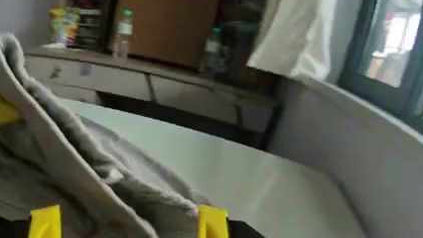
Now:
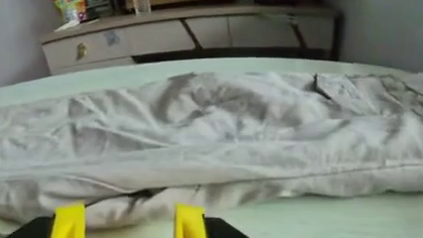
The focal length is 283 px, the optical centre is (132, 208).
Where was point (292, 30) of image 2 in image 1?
[234, 110]
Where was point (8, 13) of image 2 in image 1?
[8, 13]
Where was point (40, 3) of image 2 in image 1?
[38, 17]
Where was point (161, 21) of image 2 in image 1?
[130, 70]
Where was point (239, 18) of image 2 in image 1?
[194, 87]
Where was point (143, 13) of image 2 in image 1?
[119, 58]
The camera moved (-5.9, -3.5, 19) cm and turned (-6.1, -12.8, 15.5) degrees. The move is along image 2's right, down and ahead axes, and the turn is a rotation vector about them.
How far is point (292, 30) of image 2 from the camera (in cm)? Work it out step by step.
Match in image 1: (234, 110)
Lens distortion: too large to triangulate
Depth by eye ≈ 100.4 cm
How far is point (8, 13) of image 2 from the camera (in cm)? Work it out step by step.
Match in image 1: (8, 13)
Lens distortion: too large to triangulate
Depth by eye ≈ 182.3 cm
